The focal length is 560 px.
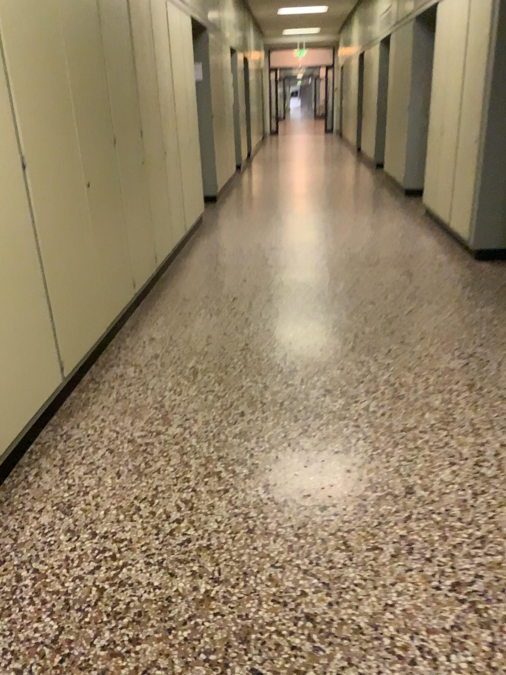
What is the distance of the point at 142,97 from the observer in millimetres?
4156

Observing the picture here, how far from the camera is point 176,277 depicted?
474cm

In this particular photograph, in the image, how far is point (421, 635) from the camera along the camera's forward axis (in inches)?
60.0

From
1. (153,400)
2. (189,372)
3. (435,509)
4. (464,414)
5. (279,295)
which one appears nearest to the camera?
(435,509)

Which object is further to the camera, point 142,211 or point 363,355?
point 142,211

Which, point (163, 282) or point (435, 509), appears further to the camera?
point (163, 282)

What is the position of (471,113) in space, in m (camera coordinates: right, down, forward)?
(1.80, -1.77, 4.59)

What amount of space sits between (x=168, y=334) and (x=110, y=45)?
1.82m

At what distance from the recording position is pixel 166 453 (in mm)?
2373

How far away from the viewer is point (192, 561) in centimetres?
180

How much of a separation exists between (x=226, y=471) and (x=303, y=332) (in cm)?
151

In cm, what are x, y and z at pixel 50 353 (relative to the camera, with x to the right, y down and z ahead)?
(-92, 11, 256)

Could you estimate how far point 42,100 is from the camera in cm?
247

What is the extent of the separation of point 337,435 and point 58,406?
135cm

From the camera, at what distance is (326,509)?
2014mm

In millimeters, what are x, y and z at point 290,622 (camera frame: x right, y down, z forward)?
(107, 822, 1582)

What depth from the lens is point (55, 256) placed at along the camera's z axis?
8.52 ft

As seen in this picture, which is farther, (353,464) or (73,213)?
(73,213)

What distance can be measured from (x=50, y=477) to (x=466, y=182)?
4054mm

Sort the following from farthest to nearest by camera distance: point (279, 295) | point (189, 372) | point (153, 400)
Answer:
point (279, 295) > point (189, 372) > point (153, 400)

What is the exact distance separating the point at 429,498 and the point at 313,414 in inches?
28.7

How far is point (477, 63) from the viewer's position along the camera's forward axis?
446cm

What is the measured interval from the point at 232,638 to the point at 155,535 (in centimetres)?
48
